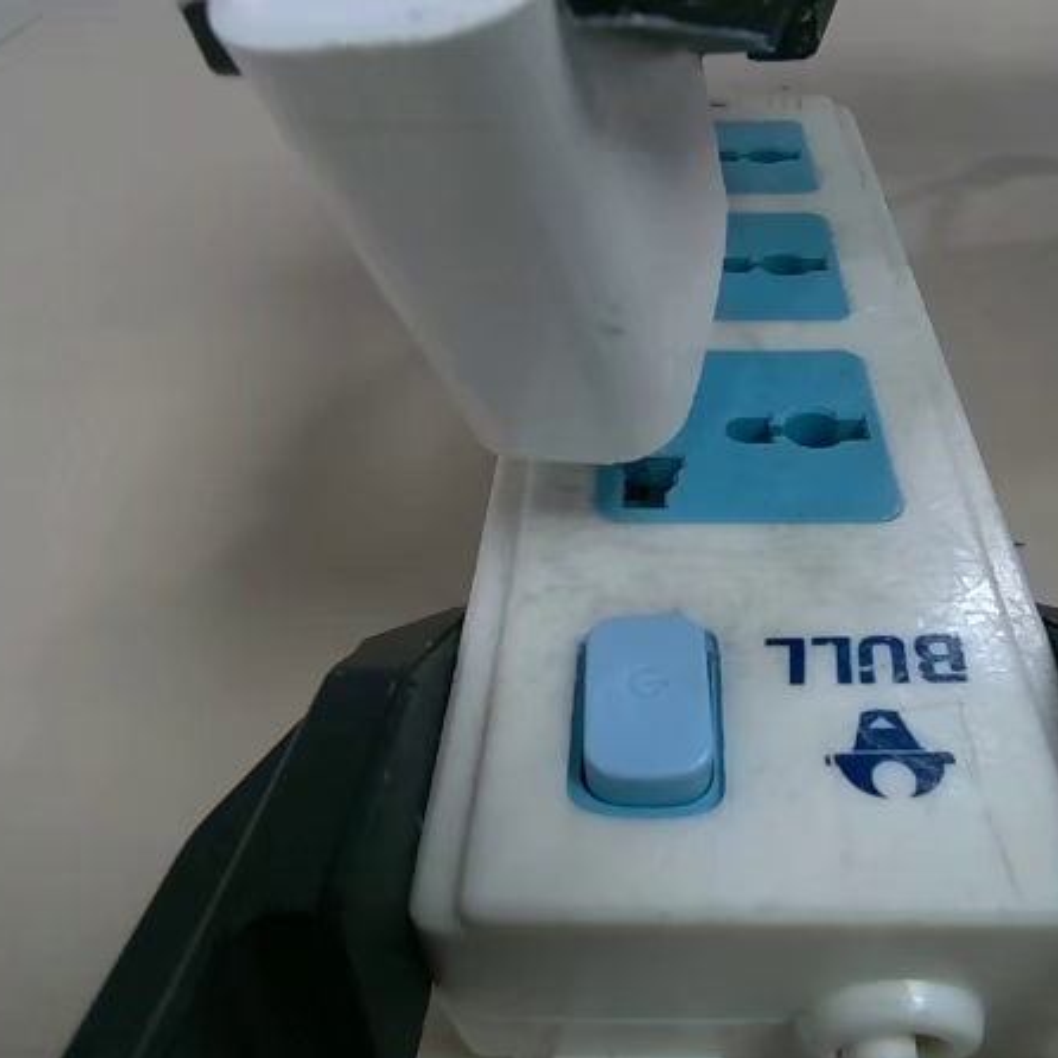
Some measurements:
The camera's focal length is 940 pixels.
1. Scanning the image from left to right, is the white charger passed before the blue switch?
yes
2. If the blue switch got shoved toward the white charger, would it move to the right from the camera's view?
no
3. If you index the photo as a matrix with rows counted from the top, does the blue switch sit in a later row than the white charger?
yes
